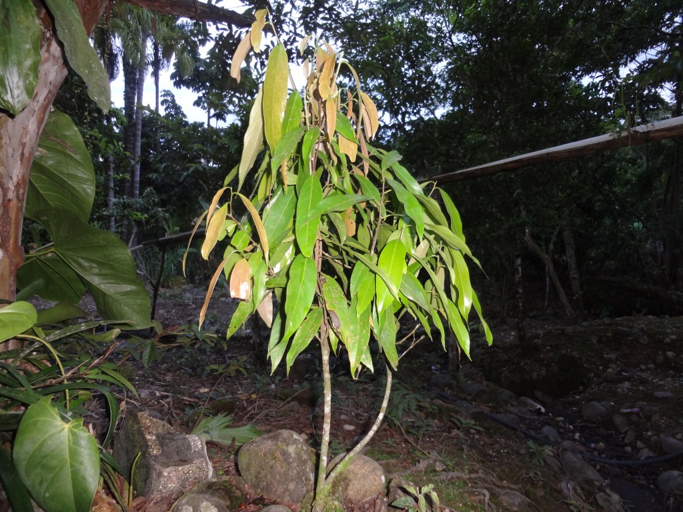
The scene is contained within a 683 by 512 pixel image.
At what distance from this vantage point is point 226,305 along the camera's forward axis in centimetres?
701

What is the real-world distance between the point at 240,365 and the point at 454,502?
169 cm

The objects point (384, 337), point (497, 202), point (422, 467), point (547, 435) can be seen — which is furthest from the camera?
point (497, 202)

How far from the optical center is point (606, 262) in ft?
24.9

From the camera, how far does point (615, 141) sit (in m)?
1.65

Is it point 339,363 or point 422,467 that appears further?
point 339,363

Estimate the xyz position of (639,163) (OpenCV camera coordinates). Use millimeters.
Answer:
(5213, -1625, 7516)

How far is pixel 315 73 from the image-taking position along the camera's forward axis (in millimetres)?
854

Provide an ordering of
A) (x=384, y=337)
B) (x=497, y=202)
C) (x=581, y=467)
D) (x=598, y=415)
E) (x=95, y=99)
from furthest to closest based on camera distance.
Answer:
1. (x=497, y=202)
2. (x=598, y=415)
3. (x=581, y=467)
4. (x=95, y=99)
5. (x=384, y=337)

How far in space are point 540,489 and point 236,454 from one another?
1.38 meters

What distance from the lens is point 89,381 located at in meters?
1.22

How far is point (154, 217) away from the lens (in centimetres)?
801

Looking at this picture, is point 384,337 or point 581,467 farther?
point 581,467

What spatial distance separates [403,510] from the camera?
1.18 meters

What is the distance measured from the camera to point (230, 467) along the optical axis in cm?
131

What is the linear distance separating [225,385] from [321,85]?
2.44 m

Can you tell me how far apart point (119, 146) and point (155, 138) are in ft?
19.7

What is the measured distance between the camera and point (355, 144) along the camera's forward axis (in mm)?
813

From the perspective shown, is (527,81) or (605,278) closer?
(527,81)

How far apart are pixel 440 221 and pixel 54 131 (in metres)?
1.19

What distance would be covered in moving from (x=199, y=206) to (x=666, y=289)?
24.3ft

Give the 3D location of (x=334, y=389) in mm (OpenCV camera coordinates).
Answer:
(-45, 854, 2762)

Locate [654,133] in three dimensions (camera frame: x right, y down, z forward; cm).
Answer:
(118, -46, 162)
